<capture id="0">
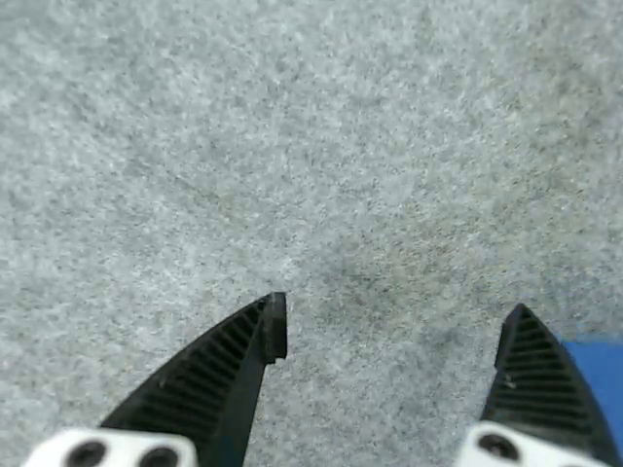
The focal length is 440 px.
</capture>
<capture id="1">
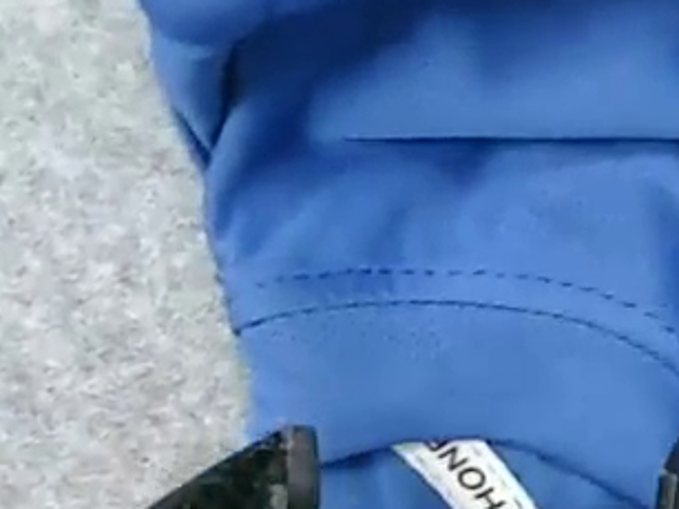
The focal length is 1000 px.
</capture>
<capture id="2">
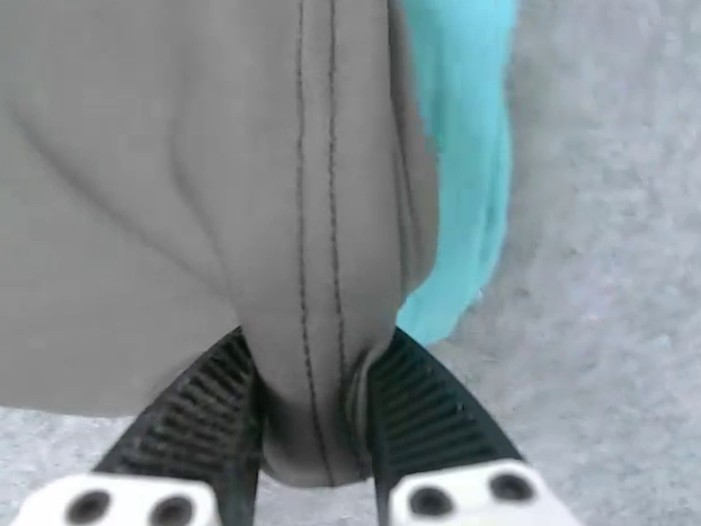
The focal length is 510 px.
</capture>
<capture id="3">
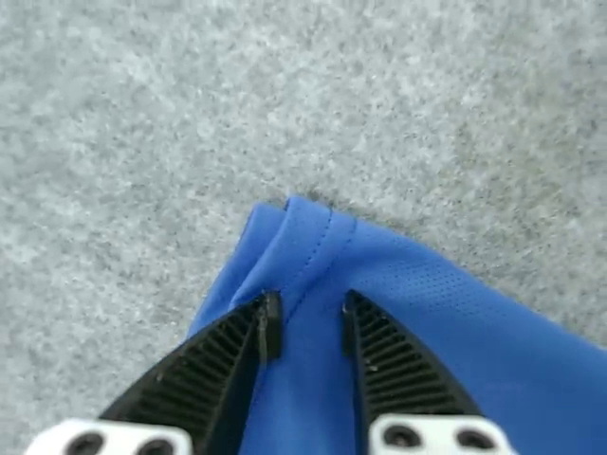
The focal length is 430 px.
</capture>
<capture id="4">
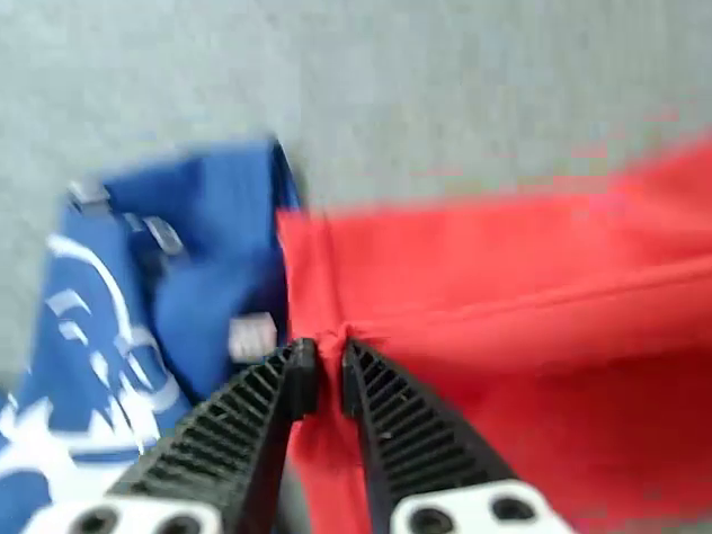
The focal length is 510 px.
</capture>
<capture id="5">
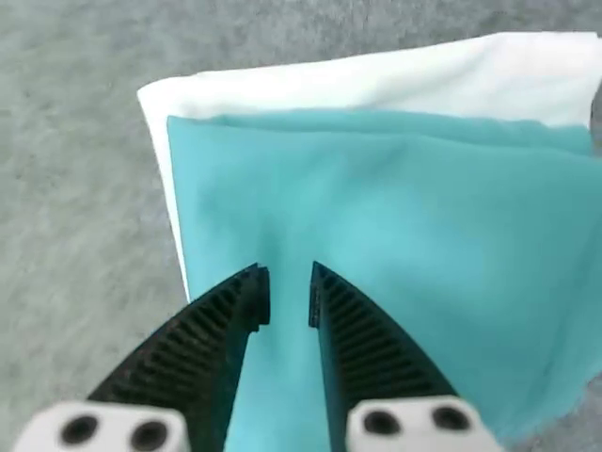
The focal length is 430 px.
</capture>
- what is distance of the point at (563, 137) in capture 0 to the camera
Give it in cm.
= 14.0
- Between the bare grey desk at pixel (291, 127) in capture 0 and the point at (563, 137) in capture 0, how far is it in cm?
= 8.5
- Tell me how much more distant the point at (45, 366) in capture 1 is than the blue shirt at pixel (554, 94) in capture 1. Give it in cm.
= 2.4
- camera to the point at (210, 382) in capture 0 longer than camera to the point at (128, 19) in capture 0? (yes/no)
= No
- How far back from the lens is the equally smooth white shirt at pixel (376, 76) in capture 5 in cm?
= 16.6
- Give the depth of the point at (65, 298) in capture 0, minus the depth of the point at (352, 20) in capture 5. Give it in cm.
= -2.5
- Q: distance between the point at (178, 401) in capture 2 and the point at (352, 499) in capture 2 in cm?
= 17.8
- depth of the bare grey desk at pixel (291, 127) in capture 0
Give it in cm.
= 14.0
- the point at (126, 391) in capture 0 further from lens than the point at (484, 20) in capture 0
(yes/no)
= Yes
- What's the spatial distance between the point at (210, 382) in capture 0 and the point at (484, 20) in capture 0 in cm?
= 12.8
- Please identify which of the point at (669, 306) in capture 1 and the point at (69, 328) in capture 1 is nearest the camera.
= point at (669, 306) in capture 1
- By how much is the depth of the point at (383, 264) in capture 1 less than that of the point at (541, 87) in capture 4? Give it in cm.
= 10.8
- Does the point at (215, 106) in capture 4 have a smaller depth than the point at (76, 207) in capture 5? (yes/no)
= No
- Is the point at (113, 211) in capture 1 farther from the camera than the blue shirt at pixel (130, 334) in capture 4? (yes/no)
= No
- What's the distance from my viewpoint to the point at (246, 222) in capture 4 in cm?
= 23.2
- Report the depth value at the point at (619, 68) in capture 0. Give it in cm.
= 13.5
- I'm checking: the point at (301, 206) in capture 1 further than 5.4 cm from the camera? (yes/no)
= Yes
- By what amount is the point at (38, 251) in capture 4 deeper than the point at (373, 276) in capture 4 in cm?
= 6.5
